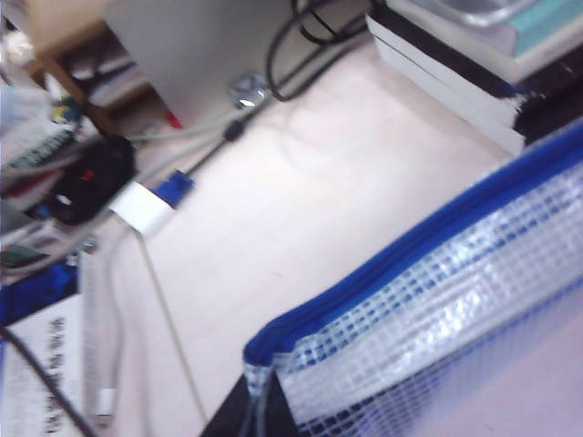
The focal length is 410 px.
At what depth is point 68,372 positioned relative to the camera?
1.101 ft

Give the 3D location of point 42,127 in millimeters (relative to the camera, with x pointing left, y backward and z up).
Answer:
(287, -464, 104)

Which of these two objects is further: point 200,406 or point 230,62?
point 230,62

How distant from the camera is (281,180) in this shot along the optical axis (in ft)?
1.35

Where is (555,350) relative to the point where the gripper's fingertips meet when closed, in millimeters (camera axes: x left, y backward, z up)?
(-172, -169, -45)

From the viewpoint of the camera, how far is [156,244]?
1.354 feet

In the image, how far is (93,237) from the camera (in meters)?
0.44

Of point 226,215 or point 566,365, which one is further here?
point 226,215

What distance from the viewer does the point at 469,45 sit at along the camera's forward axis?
0.34 m

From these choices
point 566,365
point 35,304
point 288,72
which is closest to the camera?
point 566,365

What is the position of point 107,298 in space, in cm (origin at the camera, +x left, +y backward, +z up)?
(18.0, -39.2, -7.4)

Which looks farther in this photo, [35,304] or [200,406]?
[35,304]

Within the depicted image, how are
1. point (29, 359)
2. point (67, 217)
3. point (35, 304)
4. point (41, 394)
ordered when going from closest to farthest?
point (29, 359), point (41, 394), point (35, 304), point (67, 217)

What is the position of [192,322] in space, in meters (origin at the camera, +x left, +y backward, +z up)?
(0.091, -0.352, -0.088)

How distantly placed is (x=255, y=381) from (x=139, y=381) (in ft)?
0.95

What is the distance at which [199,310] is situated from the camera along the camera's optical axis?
0.36 metres

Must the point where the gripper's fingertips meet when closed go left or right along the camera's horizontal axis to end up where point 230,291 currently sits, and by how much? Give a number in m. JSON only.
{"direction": "left", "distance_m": 0.051}

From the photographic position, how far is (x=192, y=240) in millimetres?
402

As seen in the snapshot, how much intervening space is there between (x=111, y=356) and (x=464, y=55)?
39.7cm

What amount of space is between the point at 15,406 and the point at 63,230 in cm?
18.2

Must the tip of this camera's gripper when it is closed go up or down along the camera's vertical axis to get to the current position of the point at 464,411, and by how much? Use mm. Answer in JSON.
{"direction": "down", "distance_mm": 82}

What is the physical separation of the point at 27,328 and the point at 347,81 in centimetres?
40.0

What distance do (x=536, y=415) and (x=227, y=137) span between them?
1.220 ft

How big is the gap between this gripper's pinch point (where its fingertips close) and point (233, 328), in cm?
25.2

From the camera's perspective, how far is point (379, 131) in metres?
0.41

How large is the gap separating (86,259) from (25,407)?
0.459ft

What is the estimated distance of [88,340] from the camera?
0.36 meters
